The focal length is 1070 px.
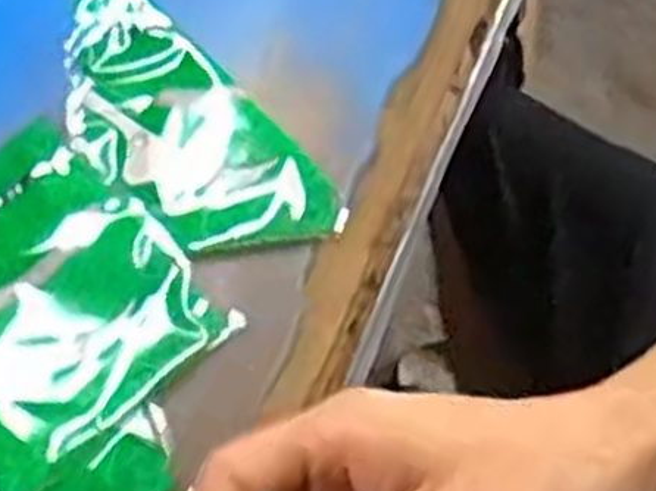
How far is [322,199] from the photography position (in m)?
0.44

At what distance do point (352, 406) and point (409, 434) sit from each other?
0.074 ft

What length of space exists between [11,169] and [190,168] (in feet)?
0.25

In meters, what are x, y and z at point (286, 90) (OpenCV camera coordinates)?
(-0.017, -0.066, 0.459)

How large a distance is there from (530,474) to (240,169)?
0.641ft

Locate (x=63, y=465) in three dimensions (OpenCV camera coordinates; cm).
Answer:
(-9.6, 8.1, 41.9)

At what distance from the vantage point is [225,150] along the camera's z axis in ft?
1.48

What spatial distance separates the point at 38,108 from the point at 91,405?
135 millimetres

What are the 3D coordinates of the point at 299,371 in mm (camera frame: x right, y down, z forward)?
(-10, 48, 421)

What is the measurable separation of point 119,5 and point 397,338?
2.374ft

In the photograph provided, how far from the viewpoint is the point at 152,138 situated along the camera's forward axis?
1.513ft

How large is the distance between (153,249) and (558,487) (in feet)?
0.67

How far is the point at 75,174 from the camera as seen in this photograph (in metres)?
0.46

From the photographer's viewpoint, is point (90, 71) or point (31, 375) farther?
point (90, 71)

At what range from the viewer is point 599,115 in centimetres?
124.8

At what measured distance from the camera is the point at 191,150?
17.94 inches

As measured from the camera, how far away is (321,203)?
0.44m

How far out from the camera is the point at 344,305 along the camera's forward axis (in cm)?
43.1

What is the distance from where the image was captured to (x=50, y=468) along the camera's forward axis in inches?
16.51

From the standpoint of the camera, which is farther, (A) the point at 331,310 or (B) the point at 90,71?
(B) the point at 90,71
